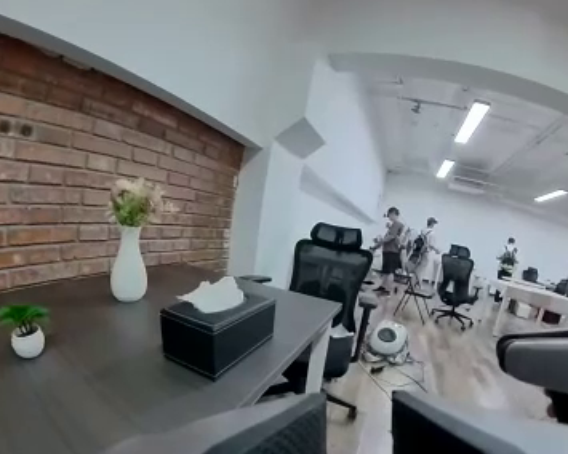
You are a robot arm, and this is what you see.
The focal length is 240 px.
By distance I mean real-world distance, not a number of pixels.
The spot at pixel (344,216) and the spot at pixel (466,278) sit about 2.17 meters from each other.
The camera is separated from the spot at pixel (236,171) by 1.49 meters.
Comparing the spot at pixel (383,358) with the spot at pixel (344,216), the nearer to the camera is the spot at pixel (383,358).
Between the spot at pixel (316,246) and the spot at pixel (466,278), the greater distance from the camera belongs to the spot at pixel (466,278).
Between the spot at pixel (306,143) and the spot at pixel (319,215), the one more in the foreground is the spot at pixel (306,143).
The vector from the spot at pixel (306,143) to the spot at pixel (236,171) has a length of 0.49 meters.
